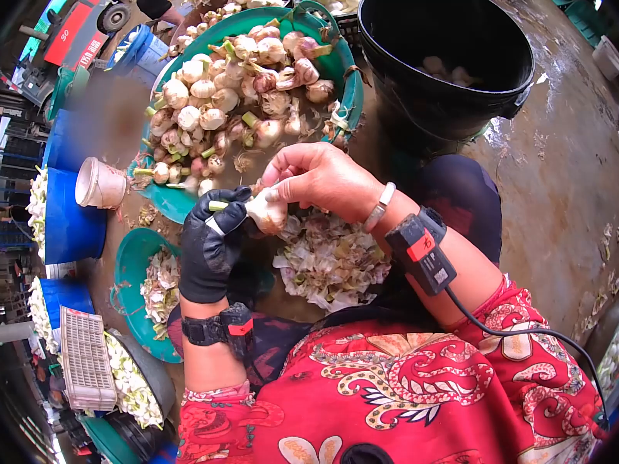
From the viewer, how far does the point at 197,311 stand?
250 mm

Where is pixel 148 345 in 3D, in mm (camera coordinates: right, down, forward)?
(-706, 502, 775)

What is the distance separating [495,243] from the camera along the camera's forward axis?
0.230 meters

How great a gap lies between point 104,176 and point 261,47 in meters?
1.132

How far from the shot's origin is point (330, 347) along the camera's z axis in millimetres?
253

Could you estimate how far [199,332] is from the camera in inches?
9.65

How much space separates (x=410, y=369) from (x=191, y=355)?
25.2 cm

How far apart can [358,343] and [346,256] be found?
0.388m

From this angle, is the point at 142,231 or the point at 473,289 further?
the point at 142,231

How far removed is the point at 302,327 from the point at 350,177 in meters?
0.337

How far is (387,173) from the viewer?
0.642 metres

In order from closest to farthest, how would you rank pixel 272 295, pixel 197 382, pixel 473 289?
pixel 473 289 < pixel 197 382 < pixel 272 295

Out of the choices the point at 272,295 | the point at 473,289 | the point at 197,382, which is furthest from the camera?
the point at 272,295

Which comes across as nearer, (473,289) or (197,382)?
(473,289)

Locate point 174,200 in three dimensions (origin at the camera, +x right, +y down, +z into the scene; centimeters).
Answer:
(-30.4, -6.8, 46.8)

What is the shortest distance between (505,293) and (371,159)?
0.571 meters

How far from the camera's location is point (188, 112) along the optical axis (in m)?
0.398

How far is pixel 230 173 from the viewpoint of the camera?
0.479 m

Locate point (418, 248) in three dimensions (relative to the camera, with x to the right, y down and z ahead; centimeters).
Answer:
(8.3, 1.3, 16.9)

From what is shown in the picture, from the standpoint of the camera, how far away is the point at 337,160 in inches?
8.64

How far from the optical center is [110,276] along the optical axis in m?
1.143

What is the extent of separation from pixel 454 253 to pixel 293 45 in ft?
1.557
